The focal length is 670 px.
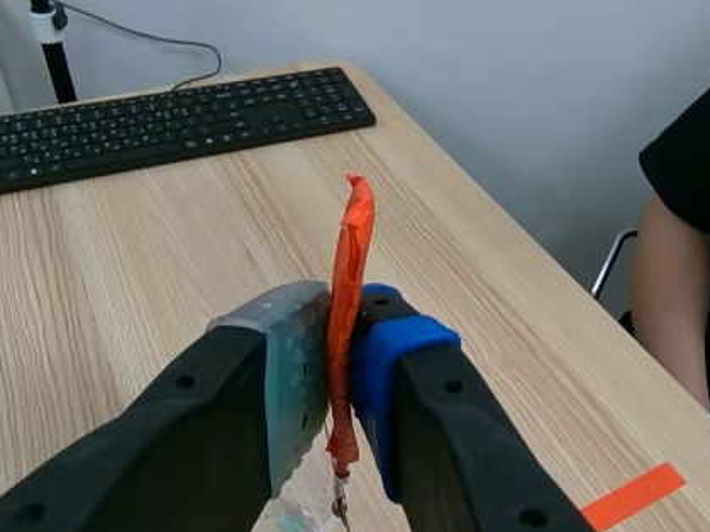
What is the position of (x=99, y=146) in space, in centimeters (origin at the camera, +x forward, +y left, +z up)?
(69.7, 25.9, 12.1)

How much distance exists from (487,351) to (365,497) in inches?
6.50

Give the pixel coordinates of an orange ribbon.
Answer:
[346, 292]

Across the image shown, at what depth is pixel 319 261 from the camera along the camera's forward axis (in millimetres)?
610

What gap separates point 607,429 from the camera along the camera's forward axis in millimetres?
487

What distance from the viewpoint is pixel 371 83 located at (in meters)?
0.852

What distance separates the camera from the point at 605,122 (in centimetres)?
86.0

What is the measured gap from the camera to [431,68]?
0.867 meters

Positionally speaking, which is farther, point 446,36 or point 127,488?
point 446,36

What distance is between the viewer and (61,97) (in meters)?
0.829

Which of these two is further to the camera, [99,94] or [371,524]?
[99,94]

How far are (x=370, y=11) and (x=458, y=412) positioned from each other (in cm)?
82.7

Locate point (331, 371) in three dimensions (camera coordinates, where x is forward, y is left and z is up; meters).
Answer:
(0.123, 0.004, -0.020)

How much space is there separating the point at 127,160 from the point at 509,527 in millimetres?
684

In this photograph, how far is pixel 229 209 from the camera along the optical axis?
25.90 inches

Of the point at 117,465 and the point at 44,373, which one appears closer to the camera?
the point at 117,465

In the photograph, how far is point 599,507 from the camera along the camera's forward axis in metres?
0.440

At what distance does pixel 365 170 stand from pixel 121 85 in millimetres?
487
